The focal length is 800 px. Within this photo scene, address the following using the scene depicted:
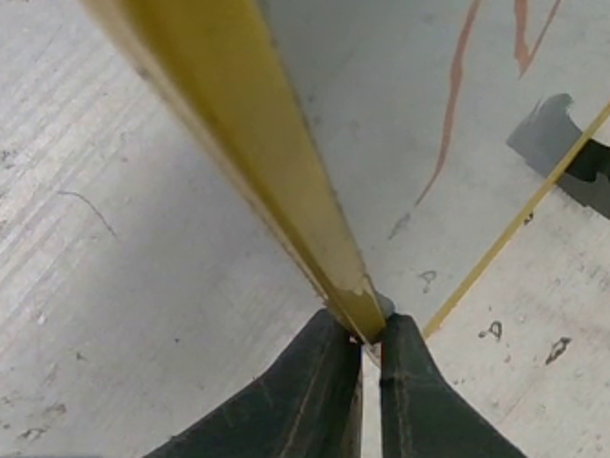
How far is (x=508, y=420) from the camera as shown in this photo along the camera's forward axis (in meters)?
0.243

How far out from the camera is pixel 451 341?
0.779 ft

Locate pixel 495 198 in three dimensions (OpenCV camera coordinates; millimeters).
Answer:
(59, -9, 239)

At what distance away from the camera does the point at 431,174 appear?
235 mm

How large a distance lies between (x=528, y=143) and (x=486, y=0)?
1.79 inches

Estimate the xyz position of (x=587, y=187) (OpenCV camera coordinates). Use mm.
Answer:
(85, -12, 230)

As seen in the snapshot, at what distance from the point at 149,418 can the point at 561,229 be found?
0.135m

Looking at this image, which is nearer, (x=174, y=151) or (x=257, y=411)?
(x=257, y=411)

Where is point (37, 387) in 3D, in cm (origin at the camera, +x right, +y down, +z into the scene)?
(-6.8, 4.1, 21.3)

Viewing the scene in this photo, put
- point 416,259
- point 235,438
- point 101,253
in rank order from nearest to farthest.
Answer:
point 235,438
point 101,253
point 416,259

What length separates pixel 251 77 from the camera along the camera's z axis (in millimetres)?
70

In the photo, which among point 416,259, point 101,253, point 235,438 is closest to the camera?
point 235,438

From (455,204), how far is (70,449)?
12.7 centimetres

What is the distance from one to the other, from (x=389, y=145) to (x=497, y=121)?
3.6cm

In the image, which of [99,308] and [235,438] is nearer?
[235,438]

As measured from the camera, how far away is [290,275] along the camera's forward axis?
0.225 meters

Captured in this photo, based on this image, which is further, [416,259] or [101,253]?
[416,259]

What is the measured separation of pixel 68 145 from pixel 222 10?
0.158 metres

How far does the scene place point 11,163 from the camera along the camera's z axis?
21.0cm

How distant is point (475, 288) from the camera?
9.38 inches

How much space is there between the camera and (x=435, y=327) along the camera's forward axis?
0.775ft

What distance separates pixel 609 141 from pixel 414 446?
0.191 metres

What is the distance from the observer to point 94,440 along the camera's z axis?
217 millimetres
